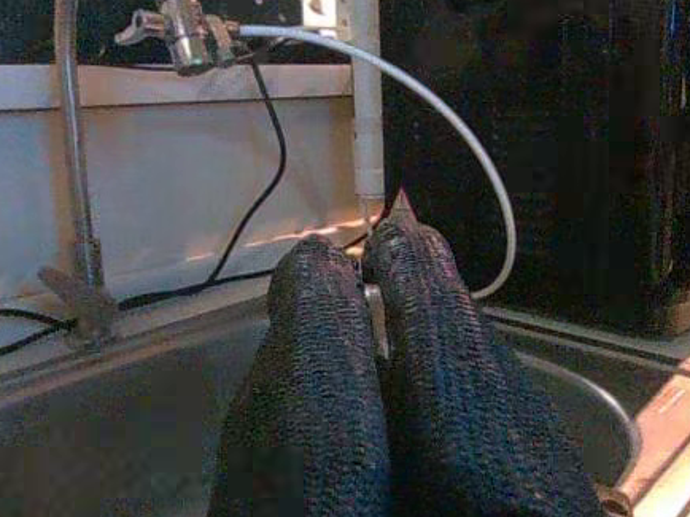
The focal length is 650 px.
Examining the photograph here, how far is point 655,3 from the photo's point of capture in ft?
1.49

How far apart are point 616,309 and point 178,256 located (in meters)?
0.40

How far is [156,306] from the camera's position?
0.61 m

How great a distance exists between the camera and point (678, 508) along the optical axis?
326 millimetres

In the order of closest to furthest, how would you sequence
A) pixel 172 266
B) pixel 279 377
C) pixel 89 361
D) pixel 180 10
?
pixel 279 377
pixel 180 10
pixel 89 361
pixel 172 266

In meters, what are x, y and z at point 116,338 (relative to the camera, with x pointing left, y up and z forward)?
(0.196, -0.068, 0.541)

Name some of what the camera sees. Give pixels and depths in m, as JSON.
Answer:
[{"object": "tall black appliance", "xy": [557, 61], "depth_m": 0.511}, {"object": "thin white hose", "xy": [472, 140], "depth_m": 0.469}, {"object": "curved faucet", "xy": [69, 75], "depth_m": 0.475}]

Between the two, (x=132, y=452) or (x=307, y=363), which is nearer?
(x=307, y=363)

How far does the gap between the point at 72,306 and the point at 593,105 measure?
1.423 feet

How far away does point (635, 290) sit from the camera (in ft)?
1.70

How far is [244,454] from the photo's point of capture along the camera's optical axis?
0.06 meters

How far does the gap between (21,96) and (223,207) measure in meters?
0.23

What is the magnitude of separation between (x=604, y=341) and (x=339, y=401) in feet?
1.66

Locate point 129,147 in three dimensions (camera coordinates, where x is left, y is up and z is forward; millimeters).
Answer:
(200, 102, 575)

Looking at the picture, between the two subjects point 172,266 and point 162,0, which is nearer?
point 162,0

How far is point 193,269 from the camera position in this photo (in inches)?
25.53

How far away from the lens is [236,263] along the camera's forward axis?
68.7 cm

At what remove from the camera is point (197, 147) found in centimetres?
63.0
